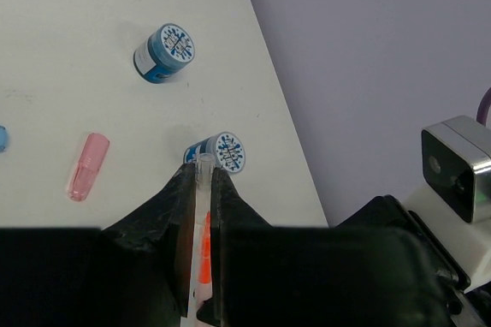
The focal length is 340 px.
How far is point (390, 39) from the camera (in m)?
0.65
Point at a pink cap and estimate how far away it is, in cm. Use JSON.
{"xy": [96, 146], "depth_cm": 40.5}
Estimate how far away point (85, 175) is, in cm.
38.7
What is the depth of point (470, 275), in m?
0.16
